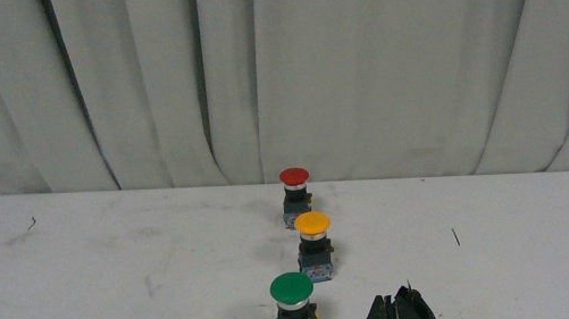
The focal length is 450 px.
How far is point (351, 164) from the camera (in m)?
0.696
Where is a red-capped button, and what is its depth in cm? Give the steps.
Location: (294, 175)
Edge pixels: (279, 176), (308, 176)
Size in pixels = 308 - 279 = 29 px
Real size ≈ 3.7 cm
Distance from the camera = focal length × real size / size in pixels = 450 × 3.7 / 29 = 57.4 cm
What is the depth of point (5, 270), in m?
0.551
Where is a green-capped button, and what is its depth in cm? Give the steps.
Location: (292, 287)
Edge pixels: (270, 288), (312, 288)
Size in pixels = 312 - 270 = 42 px
Real size ≈ 3.7 cm
Distance from the camera = focal length × real size / size in pixels = 450 × 3.7 / 42 = 39.6 cm
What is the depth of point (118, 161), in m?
0.679
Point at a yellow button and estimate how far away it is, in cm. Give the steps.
Location: (315, 223)
Edge pixels: (295, 226), (330, 220)
Size in pixels = √((330 - 295)² + (226 - 220)²) = 36 px
Real size ≈ 3.8 cm
Distance from the camera = focal length × real size / size in pixels = 450 × 3.8 / 36 = 47.5 cm
